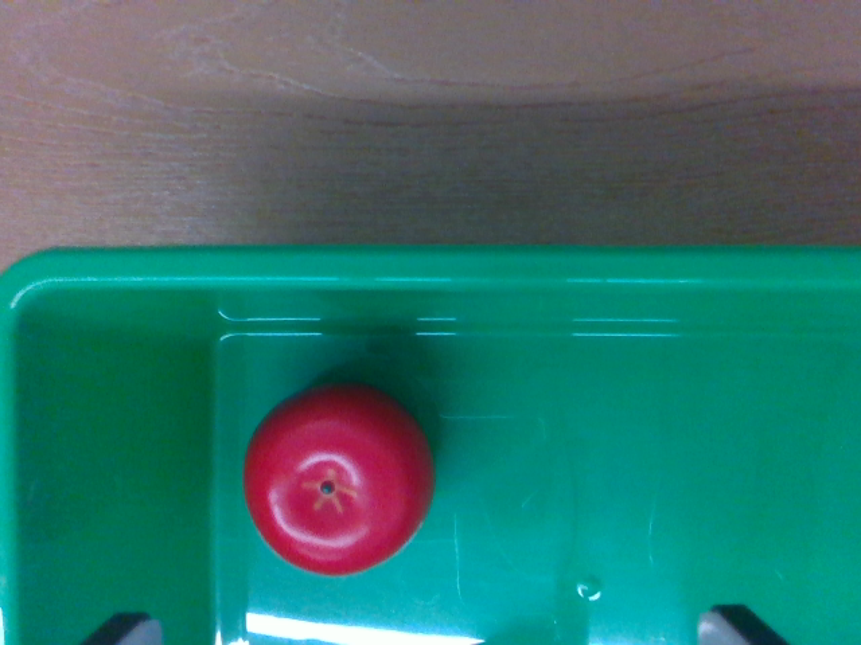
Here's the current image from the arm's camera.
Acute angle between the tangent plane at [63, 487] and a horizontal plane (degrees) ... 81°
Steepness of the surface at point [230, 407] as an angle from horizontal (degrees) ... 3°
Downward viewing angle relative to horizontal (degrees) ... 85°
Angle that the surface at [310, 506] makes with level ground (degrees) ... 5°
